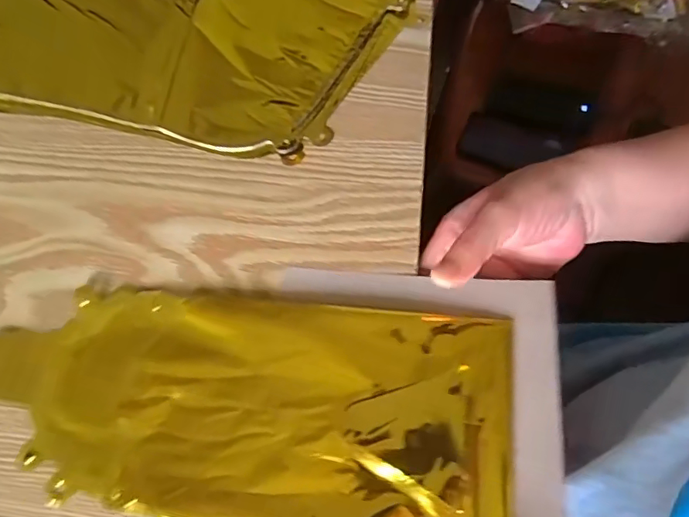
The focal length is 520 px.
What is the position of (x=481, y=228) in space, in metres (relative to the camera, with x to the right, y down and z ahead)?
(0.075, -0.016, 0.289)

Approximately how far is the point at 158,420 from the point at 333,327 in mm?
112

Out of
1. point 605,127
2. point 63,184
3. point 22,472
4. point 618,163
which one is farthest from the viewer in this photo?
point 605,127

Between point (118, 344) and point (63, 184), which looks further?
point (63, 184)

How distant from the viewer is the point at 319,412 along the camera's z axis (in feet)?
0.949

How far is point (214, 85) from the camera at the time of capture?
38.4 cm

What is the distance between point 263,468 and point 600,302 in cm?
67.5

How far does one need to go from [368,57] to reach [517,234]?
7.43 inches

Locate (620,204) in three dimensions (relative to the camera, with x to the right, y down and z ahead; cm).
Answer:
(16.6, -3.2, 31.5)

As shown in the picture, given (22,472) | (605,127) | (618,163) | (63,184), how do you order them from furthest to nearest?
(605,127), (63,184), (618,163), (22,472)

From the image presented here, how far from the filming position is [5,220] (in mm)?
347

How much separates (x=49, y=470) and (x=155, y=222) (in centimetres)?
15.7

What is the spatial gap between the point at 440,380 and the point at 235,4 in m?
0.322

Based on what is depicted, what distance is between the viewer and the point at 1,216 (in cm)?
34.8

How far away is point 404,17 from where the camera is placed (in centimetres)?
41.8

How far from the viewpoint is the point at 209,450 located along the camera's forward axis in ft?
0.933

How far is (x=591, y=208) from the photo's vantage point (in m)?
0.314

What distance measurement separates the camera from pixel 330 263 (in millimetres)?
332

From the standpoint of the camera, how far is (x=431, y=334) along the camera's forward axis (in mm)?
302

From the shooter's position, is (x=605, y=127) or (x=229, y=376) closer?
(x=229, y=376)

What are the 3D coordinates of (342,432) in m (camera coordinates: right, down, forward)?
(-0.001, 0.096, 0.284)

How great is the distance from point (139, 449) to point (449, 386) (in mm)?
175

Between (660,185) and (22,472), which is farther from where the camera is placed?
(660,185)
